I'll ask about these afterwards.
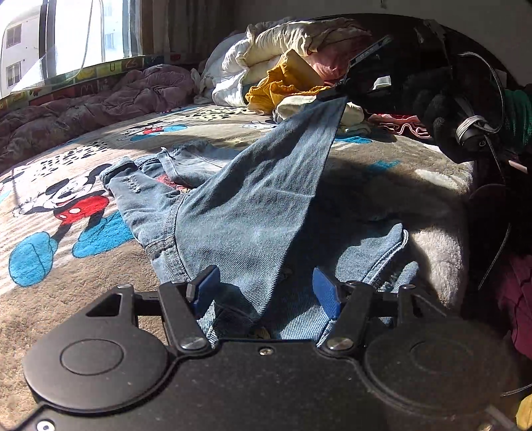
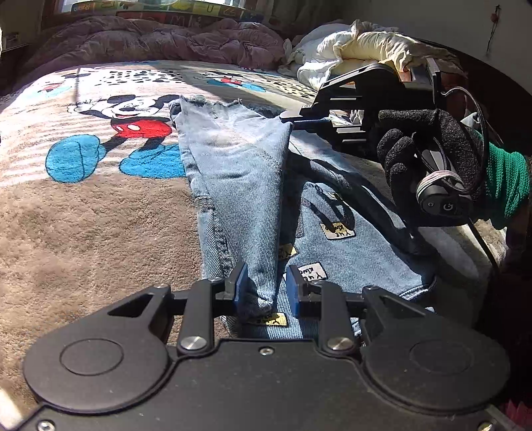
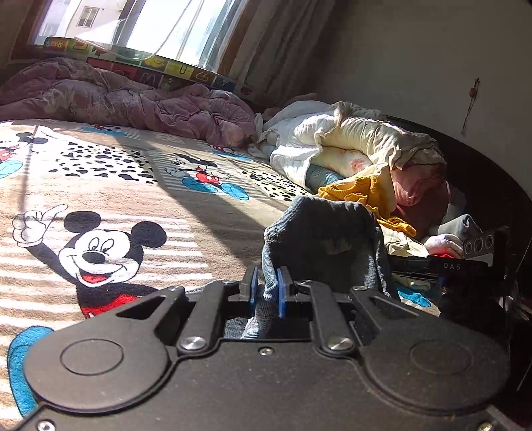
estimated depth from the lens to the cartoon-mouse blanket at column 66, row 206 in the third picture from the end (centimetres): 28.7
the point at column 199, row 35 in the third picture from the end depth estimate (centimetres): 150.2
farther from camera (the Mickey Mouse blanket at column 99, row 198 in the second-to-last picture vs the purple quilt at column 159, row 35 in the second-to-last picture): purple quilt
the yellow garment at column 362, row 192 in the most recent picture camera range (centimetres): 64.0
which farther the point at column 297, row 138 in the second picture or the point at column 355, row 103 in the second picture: point at column 297, row 138 in the second picture
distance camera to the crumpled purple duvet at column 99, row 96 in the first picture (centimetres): 116.8
